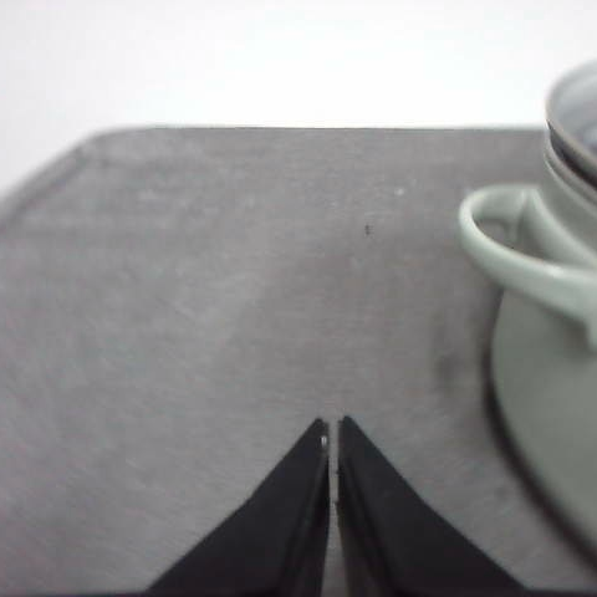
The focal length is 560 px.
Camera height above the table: 21.4 cm
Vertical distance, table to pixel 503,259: 12.7 cm
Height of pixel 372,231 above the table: 0.0 cm
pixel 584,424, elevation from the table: 6.8 cm
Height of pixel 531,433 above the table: 4.0 cm
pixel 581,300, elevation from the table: 12.0 cm
